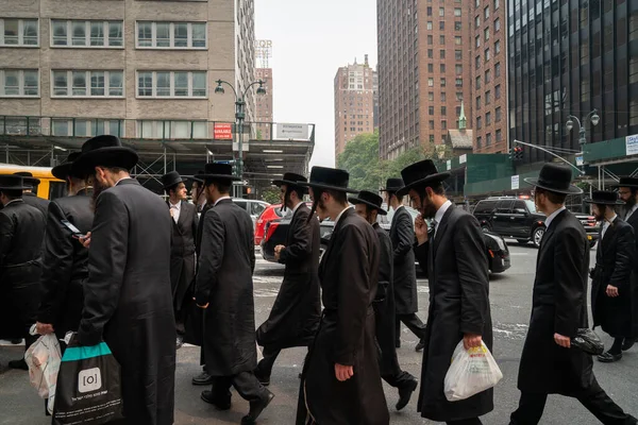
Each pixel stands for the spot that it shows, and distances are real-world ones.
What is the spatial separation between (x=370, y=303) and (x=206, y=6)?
35.8 m

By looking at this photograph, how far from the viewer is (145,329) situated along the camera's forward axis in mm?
2902

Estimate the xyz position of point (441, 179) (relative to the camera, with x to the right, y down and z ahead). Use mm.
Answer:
(904, -247, 3408)

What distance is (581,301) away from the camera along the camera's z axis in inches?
133

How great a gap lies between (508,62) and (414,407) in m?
63.3

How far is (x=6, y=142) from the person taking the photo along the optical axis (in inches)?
1019

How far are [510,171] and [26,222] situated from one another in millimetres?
58891

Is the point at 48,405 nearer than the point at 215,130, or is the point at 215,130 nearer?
the point at 48,405

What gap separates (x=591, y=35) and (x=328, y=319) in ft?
166

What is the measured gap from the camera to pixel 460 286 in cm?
310

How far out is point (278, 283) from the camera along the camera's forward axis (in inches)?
436

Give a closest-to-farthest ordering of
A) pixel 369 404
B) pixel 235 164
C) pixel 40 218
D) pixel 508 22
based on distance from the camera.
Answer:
pixel 369 404 → pixel 40 218 → pixel 235 164 → pixel 508 22

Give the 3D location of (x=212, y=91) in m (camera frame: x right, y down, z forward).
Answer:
(-7.83, -8.84, 33.91)

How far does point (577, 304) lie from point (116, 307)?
3136 mm

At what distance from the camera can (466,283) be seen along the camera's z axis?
3053mm

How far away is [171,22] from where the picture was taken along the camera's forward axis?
33.9 m

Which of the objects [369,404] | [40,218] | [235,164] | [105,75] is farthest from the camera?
[105,75]

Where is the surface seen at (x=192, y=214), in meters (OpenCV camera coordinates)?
(-1.81, 0.02, 6.66)

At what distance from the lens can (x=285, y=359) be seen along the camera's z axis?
5762 mm

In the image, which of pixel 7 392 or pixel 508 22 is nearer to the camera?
pixel 7 392

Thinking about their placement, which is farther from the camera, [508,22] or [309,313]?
[508,22]

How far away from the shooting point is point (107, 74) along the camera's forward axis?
33.7 m

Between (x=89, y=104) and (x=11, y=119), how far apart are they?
504 centimetres
